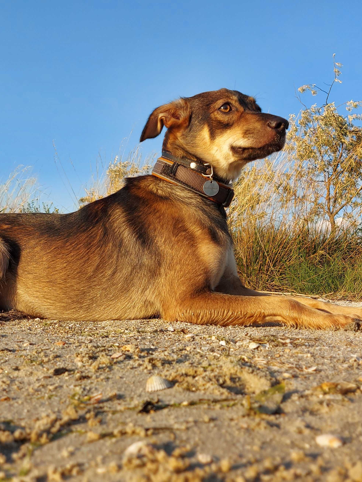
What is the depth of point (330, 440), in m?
0.705
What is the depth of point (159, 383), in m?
0.974
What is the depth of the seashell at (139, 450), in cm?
67.8
